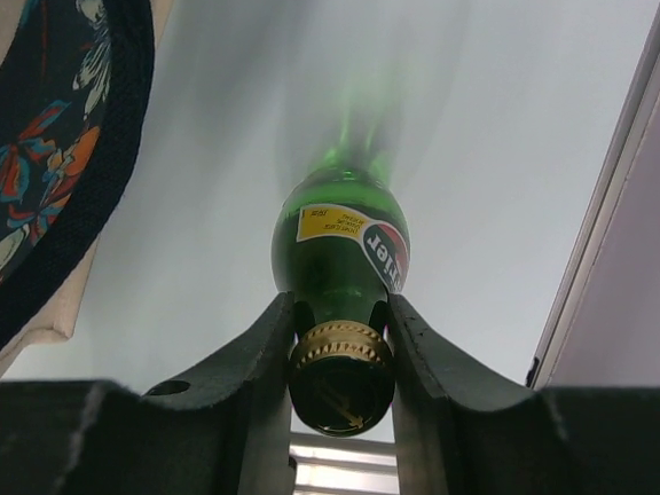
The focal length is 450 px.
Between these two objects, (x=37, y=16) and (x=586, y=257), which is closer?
(x=37, y=16)

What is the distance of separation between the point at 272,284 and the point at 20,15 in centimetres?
21.2

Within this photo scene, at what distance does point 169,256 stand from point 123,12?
0.668 ft

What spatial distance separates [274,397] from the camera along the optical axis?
0.092 meters

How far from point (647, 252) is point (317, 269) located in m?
0.275

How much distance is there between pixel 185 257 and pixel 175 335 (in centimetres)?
6.1

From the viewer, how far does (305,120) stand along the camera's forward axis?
0.271 meters

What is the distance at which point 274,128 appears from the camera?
27.2 cm

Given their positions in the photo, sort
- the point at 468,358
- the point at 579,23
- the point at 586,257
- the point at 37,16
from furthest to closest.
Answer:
1. the point at 586,257
2. the point at 579,23
3. the point at 37,16
4. the point at 468,358

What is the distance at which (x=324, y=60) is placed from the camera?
25.9 centimetres

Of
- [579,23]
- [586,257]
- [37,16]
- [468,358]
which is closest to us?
[468,358]

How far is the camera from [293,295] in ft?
0.462

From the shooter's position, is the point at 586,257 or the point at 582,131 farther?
the point at 586,257

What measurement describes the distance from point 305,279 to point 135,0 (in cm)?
9.5

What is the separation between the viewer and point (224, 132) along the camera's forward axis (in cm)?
27.3

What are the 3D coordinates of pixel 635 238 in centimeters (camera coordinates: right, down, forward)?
(21.7, -0.6, 30.8)

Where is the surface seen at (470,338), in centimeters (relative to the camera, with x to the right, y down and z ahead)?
(10.4, 6.7, 32.7)

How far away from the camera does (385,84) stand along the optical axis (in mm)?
263

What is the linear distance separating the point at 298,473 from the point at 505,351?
191 mm

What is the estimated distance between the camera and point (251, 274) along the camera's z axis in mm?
304

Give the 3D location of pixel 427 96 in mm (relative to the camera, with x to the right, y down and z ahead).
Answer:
(59, -90, 266)

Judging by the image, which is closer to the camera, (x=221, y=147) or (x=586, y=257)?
(x=221, y=147)

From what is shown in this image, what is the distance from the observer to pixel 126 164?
0.153 meters
